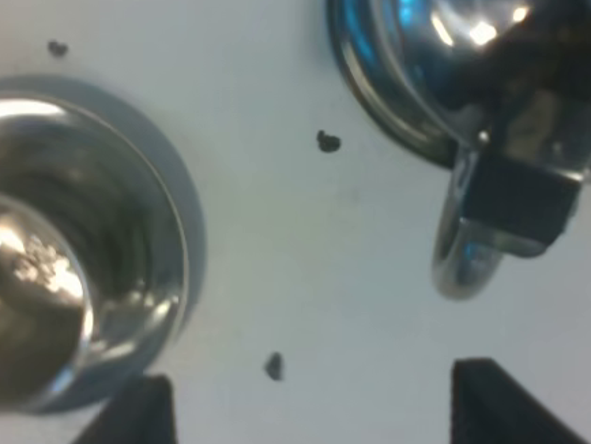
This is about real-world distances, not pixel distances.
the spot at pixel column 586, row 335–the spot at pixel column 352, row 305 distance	7.0 cm
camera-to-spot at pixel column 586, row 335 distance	25.2 cm
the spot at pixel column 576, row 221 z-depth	24.6 cm
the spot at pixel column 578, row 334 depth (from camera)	25.2 cm
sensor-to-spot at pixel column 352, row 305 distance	25.2 cm
